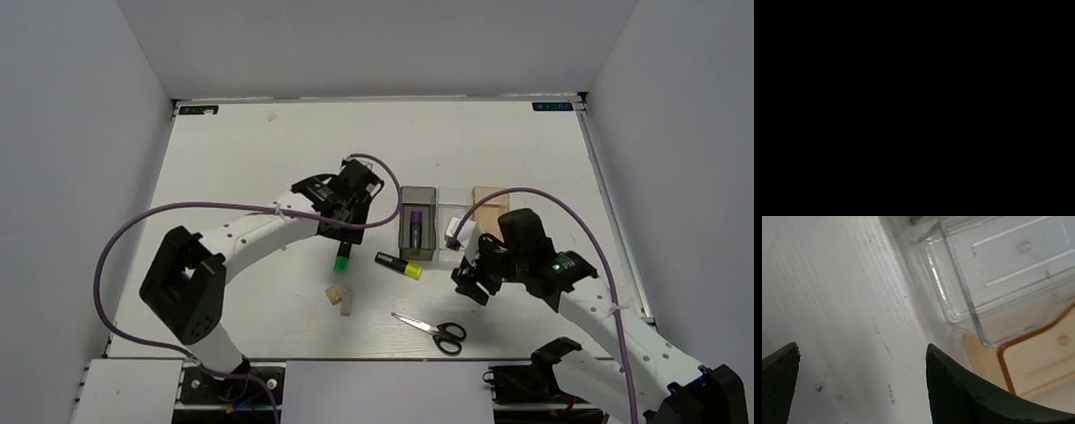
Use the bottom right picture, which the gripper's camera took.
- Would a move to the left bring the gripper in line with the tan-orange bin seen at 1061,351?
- No.
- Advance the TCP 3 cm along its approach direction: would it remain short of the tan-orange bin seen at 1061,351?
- Yes.
